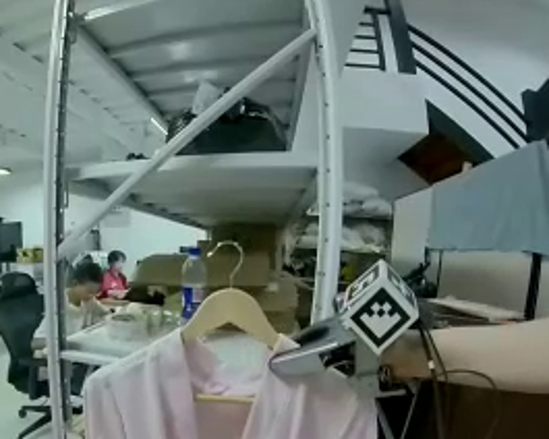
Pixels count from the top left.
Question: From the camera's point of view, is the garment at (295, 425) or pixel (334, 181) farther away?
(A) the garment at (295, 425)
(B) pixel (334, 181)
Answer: B

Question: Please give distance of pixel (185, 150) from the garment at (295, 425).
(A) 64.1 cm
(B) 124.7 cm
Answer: A

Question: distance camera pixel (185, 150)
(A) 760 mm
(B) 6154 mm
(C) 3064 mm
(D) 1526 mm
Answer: A

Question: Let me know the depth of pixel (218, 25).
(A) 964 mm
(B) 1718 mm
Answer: A

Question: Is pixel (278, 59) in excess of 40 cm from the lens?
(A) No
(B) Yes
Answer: B

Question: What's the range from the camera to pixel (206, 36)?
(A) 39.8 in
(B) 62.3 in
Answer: A

